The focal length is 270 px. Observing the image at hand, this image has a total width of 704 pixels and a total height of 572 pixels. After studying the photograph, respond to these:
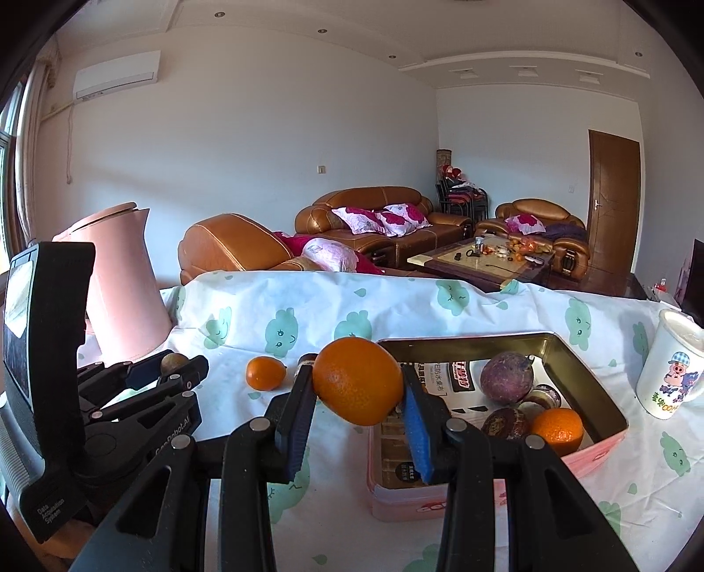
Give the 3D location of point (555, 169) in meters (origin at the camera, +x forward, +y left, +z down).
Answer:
(2.825, -2.970, -1.992)

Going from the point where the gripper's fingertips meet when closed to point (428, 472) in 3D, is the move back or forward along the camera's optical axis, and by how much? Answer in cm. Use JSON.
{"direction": "back", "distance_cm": 6.5}

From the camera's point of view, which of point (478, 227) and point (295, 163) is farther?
point (478, 227)

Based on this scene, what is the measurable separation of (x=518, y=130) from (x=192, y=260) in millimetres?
4552

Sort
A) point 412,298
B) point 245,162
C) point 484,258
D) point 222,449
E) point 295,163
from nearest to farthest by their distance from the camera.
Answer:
point 222,449 → point 412,298 → point 484,258 → point 245,162 → point 295,163

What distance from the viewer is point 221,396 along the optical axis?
241 millimetres

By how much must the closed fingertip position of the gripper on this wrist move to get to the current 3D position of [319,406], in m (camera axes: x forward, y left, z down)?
(0.100, 0.033, 0.057)

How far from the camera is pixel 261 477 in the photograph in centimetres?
5.8

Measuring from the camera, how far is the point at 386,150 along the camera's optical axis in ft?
10.60

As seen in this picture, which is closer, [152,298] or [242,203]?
[152,298]

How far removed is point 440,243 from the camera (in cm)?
283.5

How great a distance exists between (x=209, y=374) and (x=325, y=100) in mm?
3192

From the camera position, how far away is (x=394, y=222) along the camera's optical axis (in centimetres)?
265.2

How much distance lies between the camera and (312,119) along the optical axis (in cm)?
239.2

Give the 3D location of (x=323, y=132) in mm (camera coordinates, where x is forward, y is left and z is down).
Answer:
(2539, 348, -1884)

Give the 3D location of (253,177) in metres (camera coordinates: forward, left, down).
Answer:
(2.209, 0.949, -1.175)

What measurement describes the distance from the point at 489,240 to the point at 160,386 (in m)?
2.45

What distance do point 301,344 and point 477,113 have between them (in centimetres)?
482.6

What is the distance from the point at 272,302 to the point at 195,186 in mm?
2203

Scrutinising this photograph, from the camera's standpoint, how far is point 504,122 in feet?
10.07

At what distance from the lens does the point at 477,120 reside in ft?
11.04

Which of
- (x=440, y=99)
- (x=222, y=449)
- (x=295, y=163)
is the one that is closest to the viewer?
(x=222, y=449)

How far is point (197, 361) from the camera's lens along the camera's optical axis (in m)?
0.17

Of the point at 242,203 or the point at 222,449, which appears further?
the point at 242,203

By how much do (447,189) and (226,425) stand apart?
430.0 cm

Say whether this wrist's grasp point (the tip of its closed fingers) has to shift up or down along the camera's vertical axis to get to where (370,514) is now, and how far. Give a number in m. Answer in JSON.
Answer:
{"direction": "down", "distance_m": 0.101}

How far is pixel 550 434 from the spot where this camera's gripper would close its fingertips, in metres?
0.14
